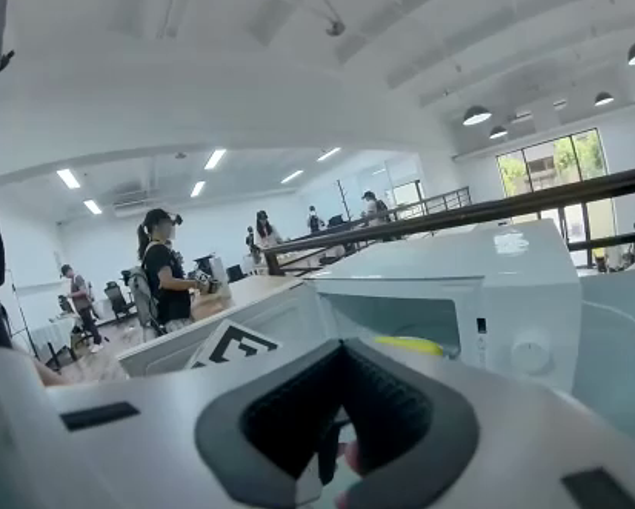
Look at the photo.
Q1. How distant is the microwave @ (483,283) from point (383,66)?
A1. 4.7 m

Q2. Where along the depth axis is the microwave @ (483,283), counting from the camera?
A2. 0.2 m

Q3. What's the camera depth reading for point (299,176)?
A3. 5.2 m

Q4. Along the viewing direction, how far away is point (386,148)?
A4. 4.0 m

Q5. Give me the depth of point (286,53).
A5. 2.6 m

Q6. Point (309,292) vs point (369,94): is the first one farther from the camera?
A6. no

